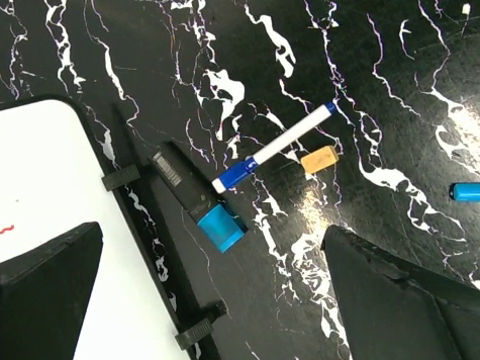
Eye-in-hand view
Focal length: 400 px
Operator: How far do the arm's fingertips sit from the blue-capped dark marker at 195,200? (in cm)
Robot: ~17.6 cm
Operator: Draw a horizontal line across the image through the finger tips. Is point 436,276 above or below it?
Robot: Below
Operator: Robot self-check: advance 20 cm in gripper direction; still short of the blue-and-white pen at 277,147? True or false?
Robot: False
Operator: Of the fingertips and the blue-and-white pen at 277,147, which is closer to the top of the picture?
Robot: The blue-and-white pen at 277,147
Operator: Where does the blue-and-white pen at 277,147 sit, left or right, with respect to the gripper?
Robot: Right
